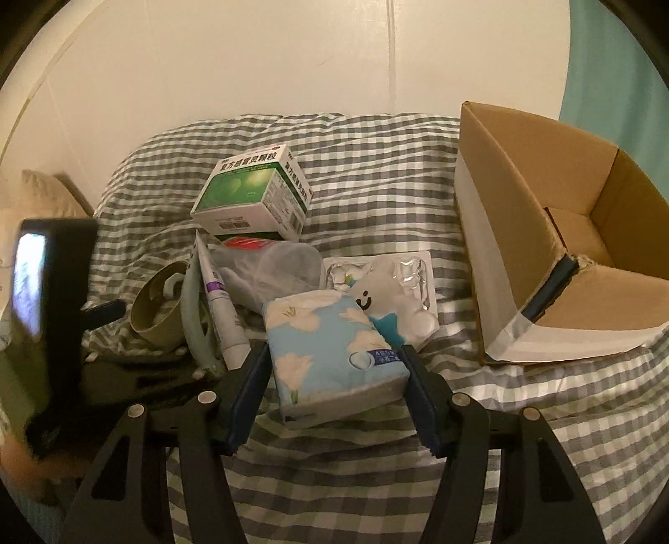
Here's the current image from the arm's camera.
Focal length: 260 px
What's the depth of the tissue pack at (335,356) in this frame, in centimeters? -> 10.1 centimeters
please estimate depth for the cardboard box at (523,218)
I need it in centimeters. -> 9.1 centimeters
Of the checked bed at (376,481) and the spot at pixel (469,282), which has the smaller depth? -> The checked bed at (376,481)
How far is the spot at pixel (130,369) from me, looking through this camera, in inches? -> 4.2 inches
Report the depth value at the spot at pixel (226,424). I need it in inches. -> 2.5 inches
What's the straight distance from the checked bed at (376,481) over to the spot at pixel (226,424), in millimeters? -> 80 millimeters
